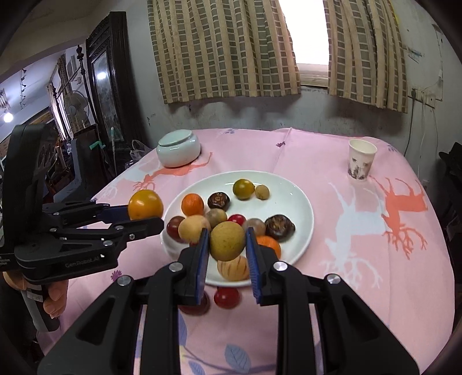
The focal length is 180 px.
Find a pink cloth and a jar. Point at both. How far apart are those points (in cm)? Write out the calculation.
Pink cloth: at (332, 173), depth ≈ 36.7 cm
Jar: at (178, 151), depth ≈ 48.1 cm
Gap in the image plane ≈ 39.2 cm
Depth gap = 48.1 − 36.7 = 11.4 cm
Distance = √(gap in the image plane² + depth gap²) = √(39.2² + 11.4²) = 40.8 cm
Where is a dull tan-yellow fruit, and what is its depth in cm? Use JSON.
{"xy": [227, 241], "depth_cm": 10.8}
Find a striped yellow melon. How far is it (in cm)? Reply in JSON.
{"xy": [233, 268], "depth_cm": 19.0}
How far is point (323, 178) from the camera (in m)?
0.362
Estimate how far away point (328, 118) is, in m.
0.834
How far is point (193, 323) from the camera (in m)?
0.179
